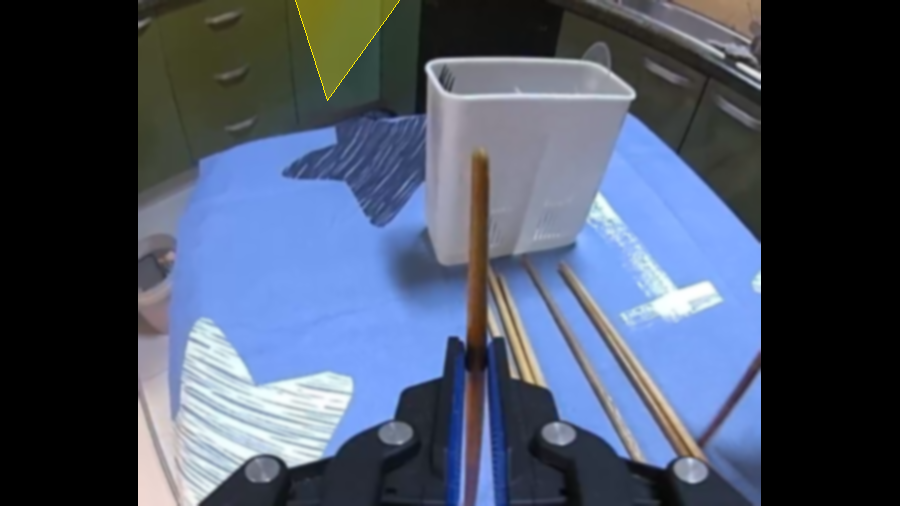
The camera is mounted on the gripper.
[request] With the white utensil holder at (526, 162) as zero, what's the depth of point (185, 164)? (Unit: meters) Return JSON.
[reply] {"value_m": 1.124}
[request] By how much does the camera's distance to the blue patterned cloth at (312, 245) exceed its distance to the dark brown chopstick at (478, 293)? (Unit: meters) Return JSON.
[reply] {"value_m": 0.233}
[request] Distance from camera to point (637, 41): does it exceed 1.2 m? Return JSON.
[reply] {"value": false}
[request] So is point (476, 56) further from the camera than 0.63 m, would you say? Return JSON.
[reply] {"value": true}
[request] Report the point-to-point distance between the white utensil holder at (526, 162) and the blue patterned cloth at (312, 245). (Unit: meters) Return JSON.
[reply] {"value_m": 0.199}
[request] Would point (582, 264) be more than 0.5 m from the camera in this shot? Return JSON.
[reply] {"value": false}
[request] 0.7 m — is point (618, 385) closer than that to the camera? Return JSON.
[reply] {"value": true}
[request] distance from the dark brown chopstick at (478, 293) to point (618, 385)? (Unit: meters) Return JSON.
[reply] {"value_m": 0.212}
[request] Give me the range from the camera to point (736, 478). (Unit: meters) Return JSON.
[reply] {"value_m": 0.229}
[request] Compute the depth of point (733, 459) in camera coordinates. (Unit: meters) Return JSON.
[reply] {"value_m": 0.240}
